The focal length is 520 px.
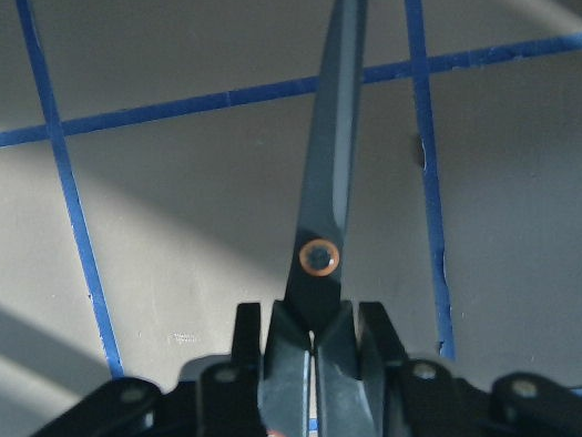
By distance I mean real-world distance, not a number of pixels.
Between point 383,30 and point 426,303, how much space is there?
0.17m

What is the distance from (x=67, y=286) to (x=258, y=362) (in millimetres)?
257

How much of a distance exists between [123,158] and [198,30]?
3.53 inches

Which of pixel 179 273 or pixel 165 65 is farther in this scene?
pixel 179 273

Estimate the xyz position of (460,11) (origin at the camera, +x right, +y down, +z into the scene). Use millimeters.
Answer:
(95, -116, 289)

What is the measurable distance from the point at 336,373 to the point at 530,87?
23.2cm

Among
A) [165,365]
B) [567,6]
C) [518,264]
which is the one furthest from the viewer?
[165,365]

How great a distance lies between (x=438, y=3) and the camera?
0.29 metres

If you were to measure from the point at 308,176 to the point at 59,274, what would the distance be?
0.847ft

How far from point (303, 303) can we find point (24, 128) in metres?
0.25

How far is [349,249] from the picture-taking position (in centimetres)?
32.5

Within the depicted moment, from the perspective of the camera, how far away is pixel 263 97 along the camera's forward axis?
0.30m

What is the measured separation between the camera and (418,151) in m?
0.31

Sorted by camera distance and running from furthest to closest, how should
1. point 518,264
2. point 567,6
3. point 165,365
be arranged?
point 165,365 > point 518,264 > point 567,6

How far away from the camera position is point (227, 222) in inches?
12.75

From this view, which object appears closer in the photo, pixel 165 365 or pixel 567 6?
pixel 567 6

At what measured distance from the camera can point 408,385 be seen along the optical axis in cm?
10.9

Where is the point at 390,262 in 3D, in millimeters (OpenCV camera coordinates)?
(62, 27, 327)

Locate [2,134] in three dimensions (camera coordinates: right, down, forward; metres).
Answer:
(-0.179, -0.052, 0.315)

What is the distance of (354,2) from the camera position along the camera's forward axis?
134mm

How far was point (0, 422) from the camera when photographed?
1.205ft

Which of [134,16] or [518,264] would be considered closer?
[134,16]

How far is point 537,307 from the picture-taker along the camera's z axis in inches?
13.11
